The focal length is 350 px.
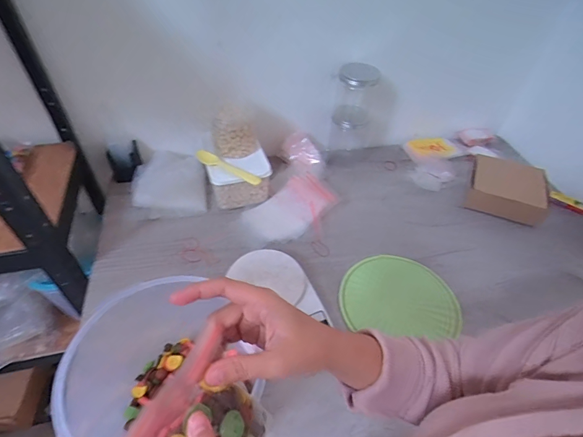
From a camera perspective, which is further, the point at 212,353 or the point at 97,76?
the point at 97,76

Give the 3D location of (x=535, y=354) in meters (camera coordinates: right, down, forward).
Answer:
(0.177, 0.099, 0.256)

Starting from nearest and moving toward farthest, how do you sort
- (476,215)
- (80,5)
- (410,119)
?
(80,5)
(476,215)
(410,119)

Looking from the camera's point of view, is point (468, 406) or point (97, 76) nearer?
point (468, 406)

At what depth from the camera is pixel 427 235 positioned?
0.783 m

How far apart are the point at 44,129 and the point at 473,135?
3.637ft

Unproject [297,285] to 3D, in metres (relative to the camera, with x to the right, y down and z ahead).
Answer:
(0.010, 0.116, 0.612)

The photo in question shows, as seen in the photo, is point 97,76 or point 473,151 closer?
point 97,76

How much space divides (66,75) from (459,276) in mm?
894

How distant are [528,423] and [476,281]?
536 millimetres

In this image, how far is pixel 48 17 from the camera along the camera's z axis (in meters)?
0.649

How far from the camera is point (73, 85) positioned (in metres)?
0.740

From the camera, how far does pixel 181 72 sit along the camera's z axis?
723 mm

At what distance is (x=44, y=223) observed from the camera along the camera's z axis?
57.6 centimetres

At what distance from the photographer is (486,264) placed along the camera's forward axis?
0.721 m

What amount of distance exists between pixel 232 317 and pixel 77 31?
0.703 m

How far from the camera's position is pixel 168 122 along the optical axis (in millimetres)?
807

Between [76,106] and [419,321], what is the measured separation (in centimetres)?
83.3

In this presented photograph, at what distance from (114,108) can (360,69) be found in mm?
554

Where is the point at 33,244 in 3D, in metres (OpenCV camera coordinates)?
(-0.418, 0.042, 0.570)

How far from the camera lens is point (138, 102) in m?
0.780

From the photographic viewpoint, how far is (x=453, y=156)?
3.181 ft

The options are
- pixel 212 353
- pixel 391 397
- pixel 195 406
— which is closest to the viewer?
pixel 195 406
